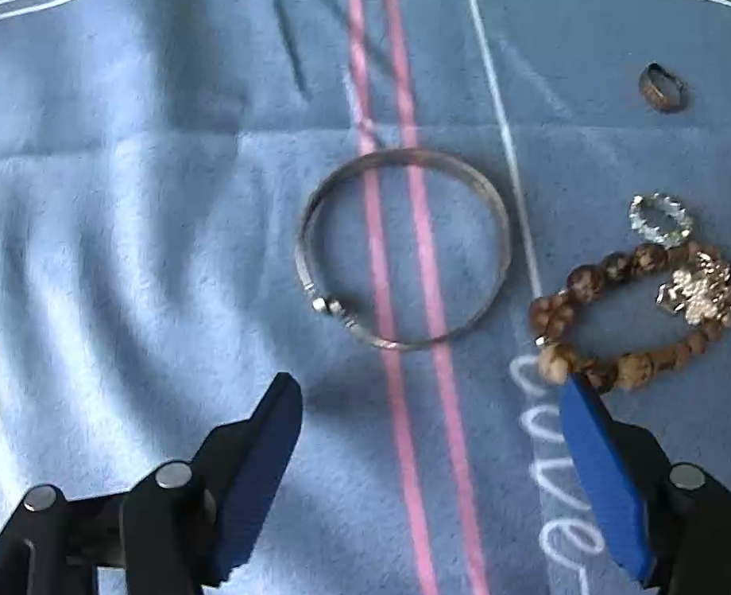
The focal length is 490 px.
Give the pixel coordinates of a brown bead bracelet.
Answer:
(596, 323)

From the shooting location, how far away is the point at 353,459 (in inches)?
5.11

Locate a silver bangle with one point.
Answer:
[404,250]

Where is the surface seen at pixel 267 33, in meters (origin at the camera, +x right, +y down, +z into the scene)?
(-0.039, -0.095, 0.160)

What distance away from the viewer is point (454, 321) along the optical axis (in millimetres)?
137

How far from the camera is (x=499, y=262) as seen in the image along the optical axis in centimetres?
14.0

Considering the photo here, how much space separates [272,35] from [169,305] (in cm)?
10.2

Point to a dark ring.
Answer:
[664, 88]

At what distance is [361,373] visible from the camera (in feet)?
0.44

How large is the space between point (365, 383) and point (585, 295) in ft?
0.22

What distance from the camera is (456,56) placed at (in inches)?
6.08

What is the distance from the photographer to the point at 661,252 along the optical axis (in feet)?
0.43

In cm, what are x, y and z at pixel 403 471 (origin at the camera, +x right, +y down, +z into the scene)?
(0.9, 4.8, 12.8)

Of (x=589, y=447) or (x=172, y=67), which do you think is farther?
(x=172, y=67)

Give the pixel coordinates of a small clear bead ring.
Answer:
(660, 219)

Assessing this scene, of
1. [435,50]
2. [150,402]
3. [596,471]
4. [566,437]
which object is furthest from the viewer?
[435,50]

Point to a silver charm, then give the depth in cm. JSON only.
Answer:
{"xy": [703, 291], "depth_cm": 12.5}

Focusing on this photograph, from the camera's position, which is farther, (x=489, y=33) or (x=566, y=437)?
(x=489, y=33)

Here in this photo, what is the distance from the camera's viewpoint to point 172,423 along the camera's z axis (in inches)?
5.25

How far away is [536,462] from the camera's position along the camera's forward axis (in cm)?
12.7

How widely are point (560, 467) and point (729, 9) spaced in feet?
0.74

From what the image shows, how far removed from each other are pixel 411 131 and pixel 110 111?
111 mm
